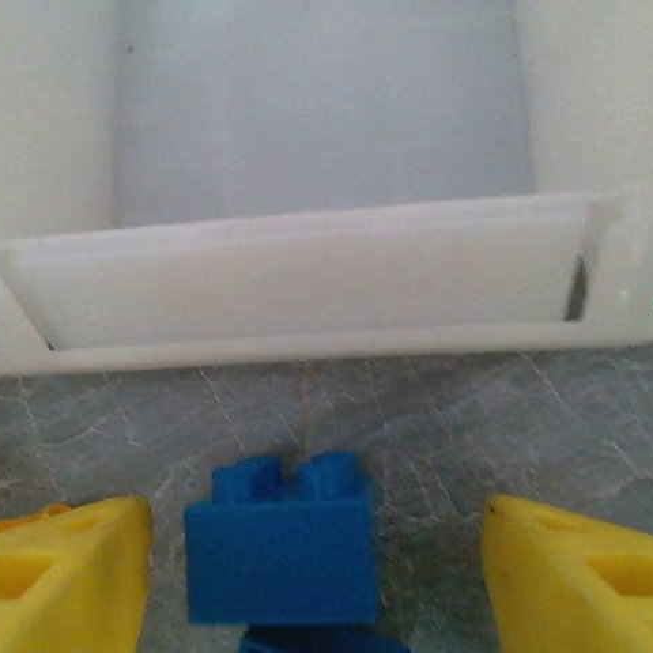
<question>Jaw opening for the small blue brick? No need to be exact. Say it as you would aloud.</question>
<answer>Three centimetres.</answer>
